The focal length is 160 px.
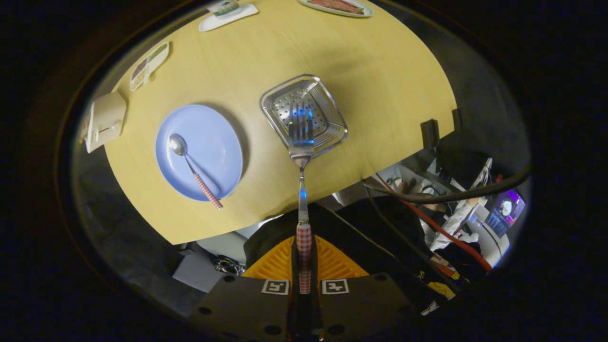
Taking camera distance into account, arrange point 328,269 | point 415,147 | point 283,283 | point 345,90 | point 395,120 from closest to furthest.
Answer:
1. point 283,283
2. point 328,269
3. point 345,90
4. point 395,120
5. point 415,147

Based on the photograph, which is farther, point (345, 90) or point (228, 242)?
point (228, 242)

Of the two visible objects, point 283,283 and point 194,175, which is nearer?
point 283,283

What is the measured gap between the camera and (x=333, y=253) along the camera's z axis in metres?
0.104

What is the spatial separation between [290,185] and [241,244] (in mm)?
646

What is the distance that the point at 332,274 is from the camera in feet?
0.254

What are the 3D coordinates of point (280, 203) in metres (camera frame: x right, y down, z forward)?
(-0.057, 0.062, 0.319)

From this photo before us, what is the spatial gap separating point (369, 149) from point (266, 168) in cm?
20.8

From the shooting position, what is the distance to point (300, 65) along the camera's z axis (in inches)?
8.05

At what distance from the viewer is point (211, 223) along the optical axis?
325 millimetres

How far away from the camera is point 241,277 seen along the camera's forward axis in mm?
63

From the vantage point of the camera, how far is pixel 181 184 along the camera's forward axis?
25.2cm

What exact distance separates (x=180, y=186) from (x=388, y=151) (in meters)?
0.455

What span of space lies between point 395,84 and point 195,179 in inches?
18.94

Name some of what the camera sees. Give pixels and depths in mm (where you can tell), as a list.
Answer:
- spoon (192, 168): 247 mm
- wire cutlery holder (304, 114)
- blue plate (213, 137): 236 mm
- worktop (380, 71): 217 mm
- fork (301, 142)

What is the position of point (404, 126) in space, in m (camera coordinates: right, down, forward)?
(0.214, -0.130, 0.278)

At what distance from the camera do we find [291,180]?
30.0 cm

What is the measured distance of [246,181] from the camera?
288 mm
